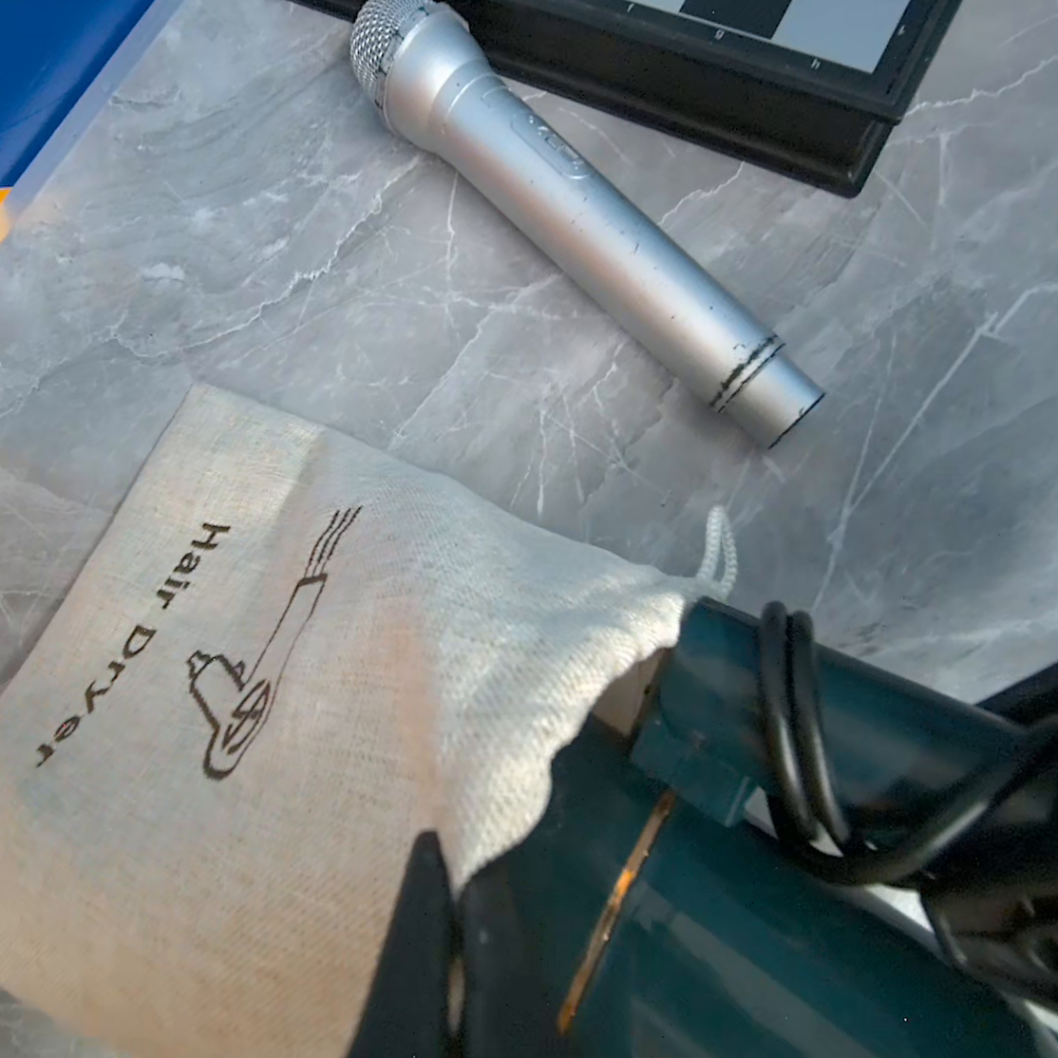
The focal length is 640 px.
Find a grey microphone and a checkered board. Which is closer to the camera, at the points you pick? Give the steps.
Grey microphone: pixel (437, 91), depth ≈ 25.3 cm
Checkered board: pixel (823, 0), depth ≈ 22.9 cm
Compare the depths: 22.9 < 25.3
Answer: checkered board
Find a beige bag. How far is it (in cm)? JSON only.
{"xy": [298, 594], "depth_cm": 22.2}
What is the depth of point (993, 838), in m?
0.110
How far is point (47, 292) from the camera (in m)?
0.323
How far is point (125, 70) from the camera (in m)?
0.350
